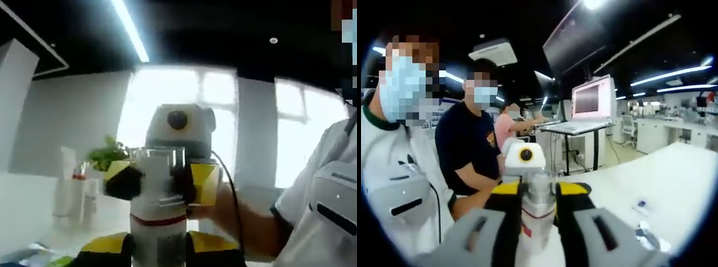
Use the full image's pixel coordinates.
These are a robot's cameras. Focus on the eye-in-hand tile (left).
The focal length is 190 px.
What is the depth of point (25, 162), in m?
2.928
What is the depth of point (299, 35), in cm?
174.2
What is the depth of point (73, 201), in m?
0.371
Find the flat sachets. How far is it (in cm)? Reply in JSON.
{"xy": [33, 262], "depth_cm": 18.8}
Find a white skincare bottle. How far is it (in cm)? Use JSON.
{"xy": [159, 265], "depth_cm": 9.3}
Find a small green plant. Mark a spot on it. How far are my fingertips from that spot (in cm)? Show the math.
Where the fingertips would meet: at (150, 220), depth: about 12.4 cm
Small green plant: at (107, 155), depth: about 120.3 cm
Ahead = object depth - fingertip depth = 120.3 - 12.4 = 107.9 cm
Right of the fingertips: about -30.7 cm
Down from the fingertips: about 0.0 cm
Total distance = sqrt(ahead^2 + right^2 + down^2) = sqrt(107.9^2 + (-30.7)^2 + 0.0^2) = 112.2 cm
